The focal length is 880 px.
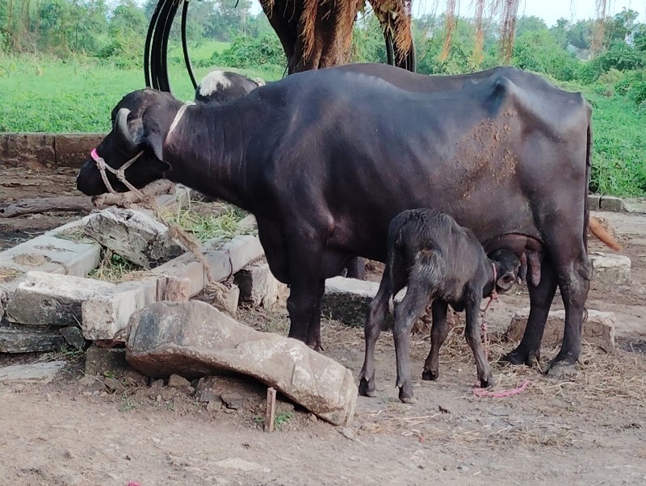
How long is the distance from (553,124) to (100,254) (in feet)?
11.2

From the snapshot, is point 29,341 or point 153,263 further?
point 153,263

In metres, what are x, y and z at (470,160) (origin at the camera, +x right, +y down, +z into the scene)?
(0.89, -0.50, 5.31)

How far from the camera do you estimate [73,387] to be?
4797 mm

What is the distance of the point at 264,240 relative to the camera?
561cm

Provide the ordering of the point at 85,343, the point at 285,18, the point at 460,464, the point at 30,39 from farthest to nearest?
the point at 30,39, the point at 285,18, the point at 85,343, the point at 460,464

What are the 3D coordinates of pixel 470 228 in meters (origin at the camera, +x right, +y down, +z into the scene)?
(0.91, -0.09, 5.42)

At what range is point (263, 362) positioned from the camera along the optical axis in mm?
4234

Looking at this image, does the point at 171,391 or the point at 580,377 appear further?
the point at 580,377

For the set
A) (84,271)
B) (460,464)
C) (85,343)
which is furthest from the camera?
(84,271)

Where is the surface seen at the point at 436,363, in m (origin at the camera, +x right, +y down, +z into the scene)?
(0.69, 0.73, 5.36)

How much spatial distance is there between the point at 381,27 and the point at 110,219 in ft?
11.1

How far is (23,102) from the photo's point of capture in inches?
711

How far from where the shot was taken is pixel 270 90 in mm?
5586

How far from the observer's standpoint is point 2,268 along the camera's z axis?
5801mm

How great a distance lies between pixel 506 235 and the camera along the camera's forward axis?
216 inches

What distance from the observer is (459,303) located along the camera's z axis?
5.14 meters

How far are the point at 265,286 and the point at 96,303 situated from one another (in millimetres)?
2413

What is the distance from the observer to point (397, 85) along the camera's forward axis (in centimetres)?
553

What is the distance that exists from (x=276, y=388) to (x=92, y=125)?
41.8ft

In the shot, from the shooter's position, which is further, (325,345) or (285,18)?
(285,18)

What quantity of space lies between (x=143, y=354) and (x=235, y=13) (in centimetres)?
2780

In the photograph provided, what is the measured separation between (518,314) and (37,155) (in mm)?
9058
